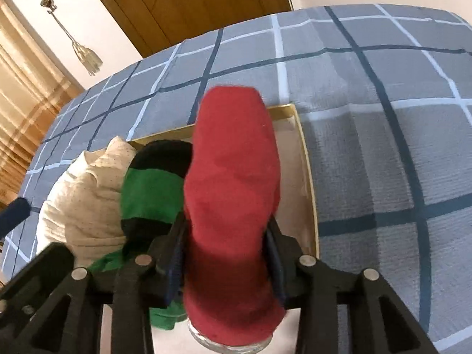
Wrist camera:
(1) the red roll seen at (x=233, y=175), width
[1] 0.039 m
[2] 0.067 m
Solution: [1]
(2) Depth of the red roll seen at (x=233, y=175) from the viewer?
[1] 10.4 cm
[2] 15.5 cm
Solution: [1]
